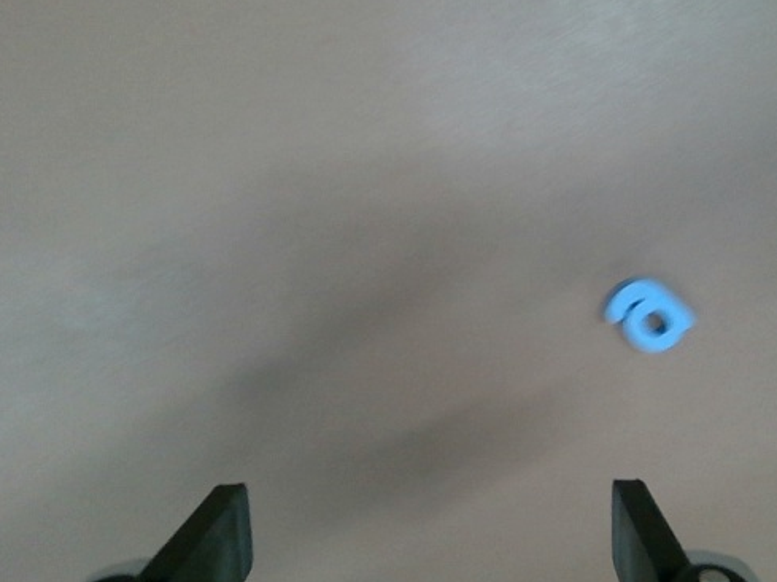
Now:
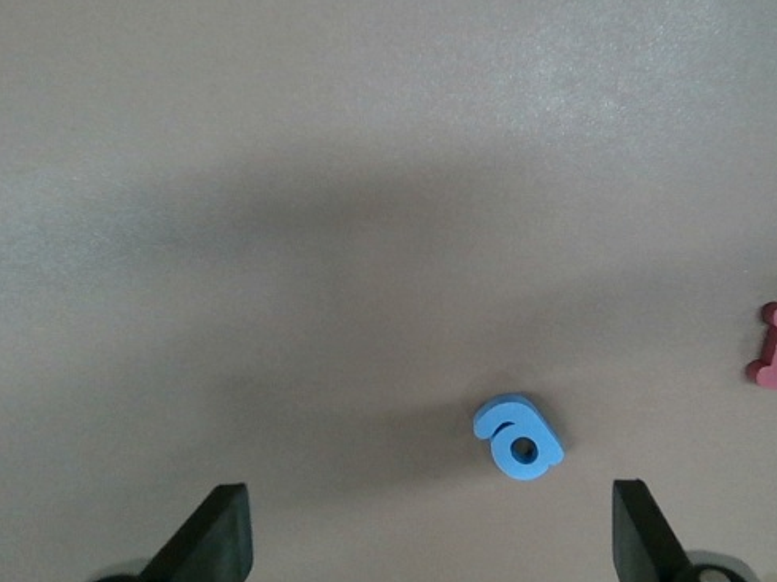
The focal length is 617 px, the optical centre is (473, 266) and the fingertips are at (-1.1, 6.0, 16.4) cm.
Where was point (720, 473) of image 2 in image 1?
out of view
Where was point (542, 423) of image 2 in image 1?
[668, 294]
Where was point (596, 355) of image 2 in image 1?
[702, 223]
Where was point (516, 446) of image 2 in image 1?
[648, 322]
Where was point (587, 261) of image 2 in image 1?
[674, 141]
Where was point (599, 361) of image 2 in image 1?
[706, 228]
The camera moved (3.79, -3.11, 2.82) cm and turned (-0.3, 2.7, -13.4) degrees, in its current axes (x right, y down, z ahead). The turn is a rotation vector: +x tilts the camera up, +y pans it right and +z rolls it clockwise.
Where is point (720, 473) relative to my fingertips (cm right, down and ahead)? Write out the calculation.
In image 1: out of view, so can't triangulate
Depth: about 24.0 cm
Right of the camera = (x - centre x) * depth / focal length = (720 - 473) * 24.0 / 617 = 9.6 cm
Down from the camera = (y - centre y) * depth / focal length = (473 - 266) * 24.0 / 617 = 8.1 cm
From the fingertips = (right, down, depth) - fingertips = (9.6, 8.1, 24.0) - (-1.1, 6.0, 16.4) = (10.7, 2.1, 7.6) cm
Between the fingers? no
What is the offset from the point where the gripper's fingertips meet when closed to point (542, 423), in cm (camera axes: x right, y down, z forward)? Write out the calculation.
In image 1: (668, 294)
Lens distortion: small
With the camera's turn undone = (668, 294) rotated by (0.3, -2.7, 13.4) degrees = (625, 331)
Disparity in y = 331 - 423 = -92 px
Pixels from centre = 331 - 266 = 65 px
Depth = (focal length * move down - pixels from centre * move ahead) / disparity = (617 * (-3.11) - 65 * 2.82) / (-92) = (-1918.87 - 183.3) / (-92) = -2102.17 / (-92) = 22.8 cm
Right of the camera = (x - centre x) * depth / focal length = (542 - 473) * 22.8 / 617 = 2.5 cm
Down from the camera = (y - centre y) * depth / focal length = (423 - 266) * 22.8 / 617 = 5.8 cm
From the fingertips = (right, down, depth) - fingertips = (2.5, 5.8, 22.8) - (-1.1, 6.0, 16.4) = (3.6, -0.2, 6.4) cm
Between the fingers? no
